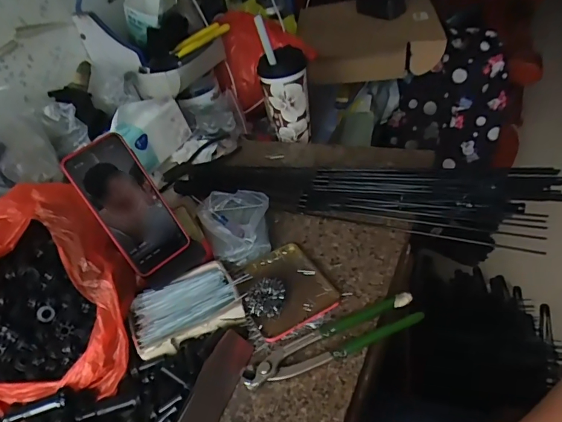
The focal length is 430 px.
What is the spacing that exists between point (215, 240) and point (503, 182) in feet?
1.234

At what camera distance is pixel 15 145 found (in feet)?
2.052

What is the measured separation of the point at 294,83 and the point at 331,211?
26.7 cm

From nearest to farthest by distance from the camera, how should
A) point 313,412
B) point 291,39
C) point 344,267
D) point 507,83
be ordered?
point 313,412
point 344,267
point 291,39
point 507,83

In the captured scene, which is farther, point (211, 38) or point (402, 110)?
point (402, 110)

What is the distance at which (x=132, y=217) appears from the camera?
51.4 centimetres

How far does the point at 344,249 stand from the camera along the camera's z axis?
1.847 feet

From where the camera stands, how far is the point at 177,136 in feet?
2.577

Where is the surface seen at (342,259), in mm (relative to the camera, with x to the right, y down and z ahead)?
(78, 61, 554)

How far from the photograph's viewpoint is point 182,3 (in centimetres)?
91.2

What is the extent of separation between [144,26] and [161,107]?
22.2cm

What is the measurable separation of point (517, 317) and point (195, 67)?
3.391 ft

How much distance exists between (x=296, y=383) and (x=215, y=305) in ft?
0.418

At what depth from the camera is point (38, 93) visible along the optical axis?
76.5 centimetres

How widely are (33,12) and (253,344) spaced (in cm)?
69.2

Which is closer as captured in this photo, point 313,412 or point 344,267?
point 313,412

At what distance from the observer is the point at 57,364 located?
0.450 meters

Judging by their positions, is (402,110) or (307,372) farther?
(402,110)

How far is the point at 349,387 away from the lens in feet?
1.394

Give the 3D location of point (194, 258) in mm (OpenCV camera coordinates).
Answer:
(-109, 60, 540)

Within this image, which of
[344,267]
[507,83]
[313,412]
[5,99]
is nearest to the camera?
[313,412]

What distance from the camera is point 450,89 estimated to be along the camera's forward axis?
4.119 ft

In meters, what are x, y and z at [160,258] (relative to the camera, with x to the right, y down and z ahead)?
(-0.149, 0.059, 0.529)
